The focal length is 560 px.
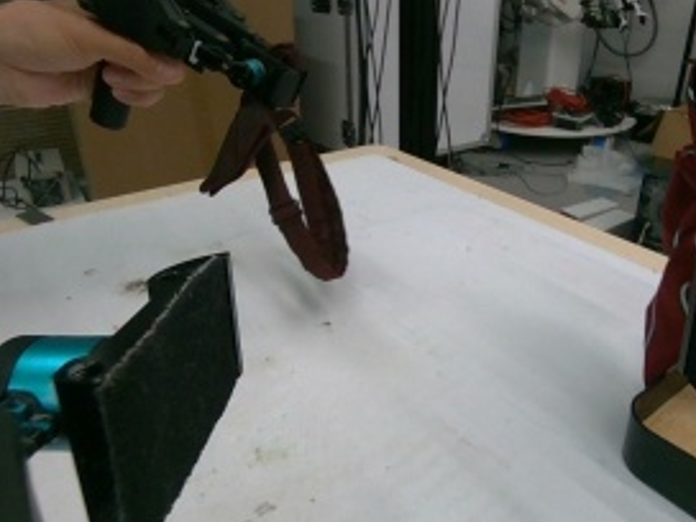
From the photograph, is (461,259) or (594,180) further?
(594,180)

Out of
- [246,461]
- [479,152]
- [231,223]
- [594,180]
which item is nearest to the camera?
[246,461]

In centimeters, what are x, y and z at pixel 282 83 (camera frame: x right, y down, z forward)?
(-3.8, -10.5, 33.3)

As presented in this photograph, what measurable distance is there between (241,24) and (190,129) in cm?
163.5

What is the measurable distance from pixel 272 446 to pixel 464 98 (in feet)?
7.97

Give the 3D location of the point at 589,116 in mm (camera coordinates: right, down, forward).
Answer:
(1279, -766, 2821)

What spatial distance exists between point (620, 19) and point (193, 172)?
2239 millimetres

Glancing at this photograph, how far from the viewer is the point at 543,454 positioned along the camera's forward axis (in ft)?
0.87

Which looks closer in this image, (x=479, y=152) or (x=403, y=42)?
(x=403, y=42)

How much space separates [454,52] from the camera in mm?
2372

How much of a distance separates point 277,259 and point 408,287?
115mm

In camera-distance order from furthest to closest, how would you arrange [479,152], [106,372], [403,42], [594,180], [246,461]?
[479,152], [594,180], [403,42], [246,461], [106,372]

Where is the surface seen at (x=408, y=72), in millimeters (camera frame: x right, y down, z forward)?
(157, -485, 1421)

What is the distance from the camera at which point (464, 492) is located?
0.821 feet

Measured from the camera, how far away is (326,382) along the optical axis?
0.33 metres

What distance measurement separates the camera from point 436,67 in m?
1.42

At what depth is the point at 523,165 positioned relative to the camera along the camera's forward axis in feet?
8.67

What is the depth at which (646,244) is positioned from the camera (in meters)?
1.52

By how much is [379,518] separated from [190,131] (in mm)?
1833

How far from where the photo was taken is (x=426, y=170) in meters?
0.71

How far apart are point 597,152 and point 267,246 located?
8.430ft

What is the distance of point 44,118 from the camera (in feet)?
7.38

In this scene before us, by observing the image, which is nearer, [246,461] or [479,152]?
[246,461]
